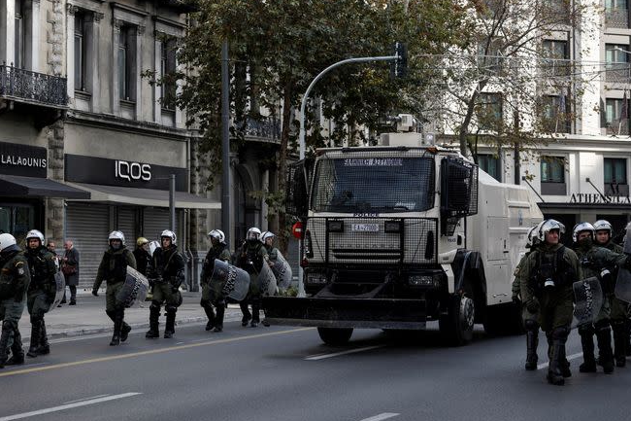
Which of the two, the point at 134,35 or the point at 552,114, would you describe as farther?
the point at 552,114

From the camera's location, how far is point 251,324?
21.7 m

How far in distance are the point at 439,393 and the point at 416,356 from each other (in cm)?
385

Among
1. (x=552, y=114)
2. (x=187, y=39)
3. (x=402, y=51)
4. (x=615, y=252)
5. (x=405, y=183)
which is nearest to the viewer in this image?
(x=615, y=252)

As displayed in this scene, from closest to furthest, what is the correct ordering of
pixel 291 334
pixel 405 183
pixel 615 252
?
1. pixel 615 252
2. pixel 405 183
3. pixel 291 334

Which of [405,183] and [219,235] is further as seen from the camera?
[219,235]

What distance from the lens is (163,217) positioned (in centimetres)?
3901

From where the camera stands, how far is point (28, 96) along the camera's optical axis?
30806mm

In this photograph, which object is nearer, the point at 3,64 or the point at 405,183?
the point at 405,183

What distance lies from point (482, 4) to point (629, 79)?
21.7 m

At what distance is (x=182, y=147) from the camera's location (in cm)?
3951

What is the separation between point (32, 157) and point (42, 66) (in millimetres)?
2571

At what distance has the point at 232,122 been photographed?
3791 cm

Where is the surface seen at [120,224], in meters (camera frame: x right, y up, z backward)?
(-6.00, -0.42, -36.42)

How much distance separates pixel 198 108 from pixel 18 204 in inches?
231

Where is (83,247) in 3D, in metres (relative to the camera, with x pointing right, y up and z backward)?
(-6.77, -1.08, -34.58)

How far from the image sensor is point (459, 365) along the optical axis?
14.3m

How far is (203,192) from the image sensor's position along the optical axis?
40346mm

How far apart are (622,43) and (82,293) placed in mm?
35789

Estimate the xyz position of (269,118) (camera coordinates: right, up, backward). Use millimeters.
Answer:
(-1604, 3208, -41092)

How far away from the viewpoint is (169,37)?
3581cm

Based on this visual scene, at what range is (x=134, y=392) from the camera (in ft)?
38.6

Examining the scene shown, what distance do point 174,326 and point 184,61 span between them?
1540 cm
